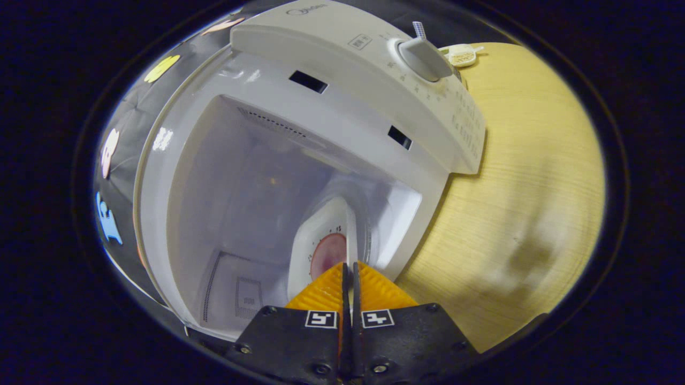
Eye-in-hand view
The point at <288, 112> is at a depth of 9 centimeters.
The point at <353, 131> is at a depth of 11 centimeters.
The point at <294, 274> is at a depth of 23 centimeters.
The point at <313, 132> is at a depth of 10 centimeters.
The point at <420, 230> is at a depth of 17 centimeters.
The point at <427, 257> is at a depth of 16 centimeters.
